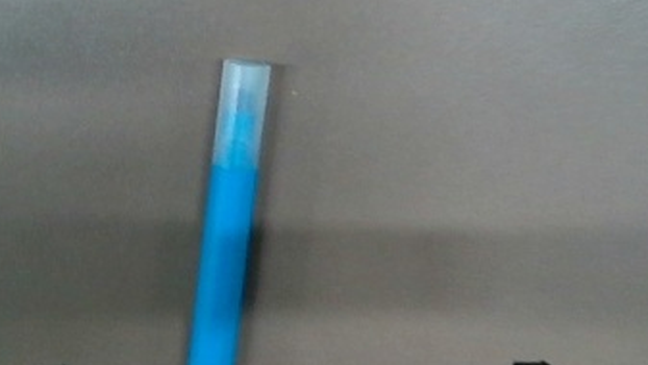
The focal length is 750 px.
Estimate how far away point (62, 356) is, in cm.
26.4
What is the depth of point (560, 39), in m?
0.239
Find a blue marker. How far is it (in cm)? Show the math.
Position in the image: (225, 258)
Edge pixels: (201, 247), (251, 253)
Size in pixels = sqrt((251 - 201)^2 + (253 - 247)^2) = 50 px
True size ≈ 1.6 cm
Distance from the camera = focal length * true size / size in pixels = 750 * 1.6 / 50 = 24.0 cm
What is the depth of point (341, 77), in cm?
24.4
